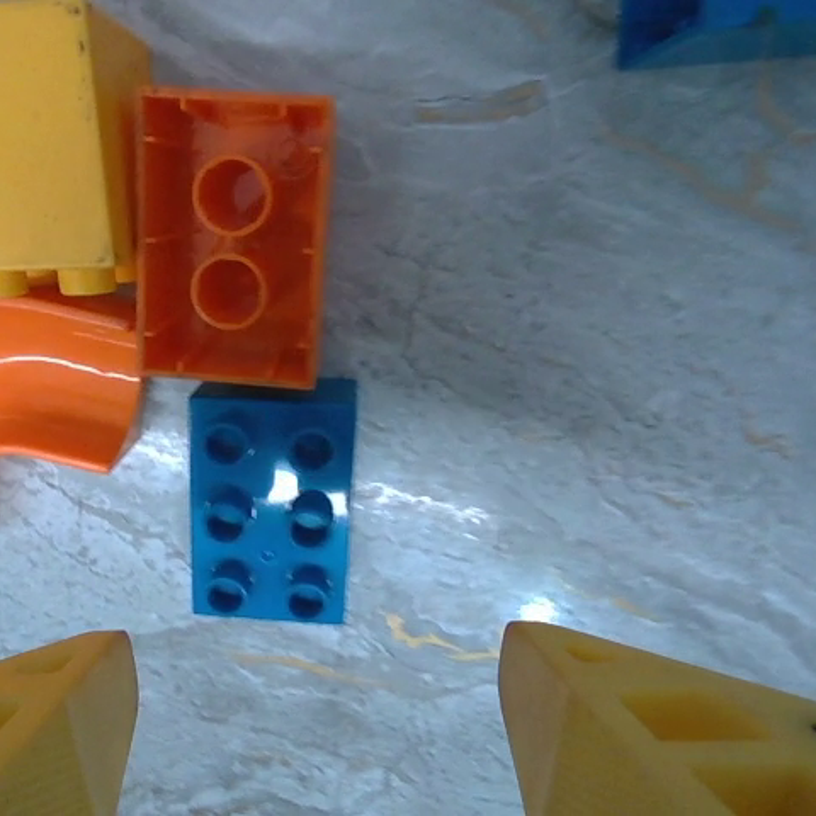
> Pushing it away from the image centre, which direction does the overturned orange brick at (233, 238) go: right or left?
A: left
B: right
A
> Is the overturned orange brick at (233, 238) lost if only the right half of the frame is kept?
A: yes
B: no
A
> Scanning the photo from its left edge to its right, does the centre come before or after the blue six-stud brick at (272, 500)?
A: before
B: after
B
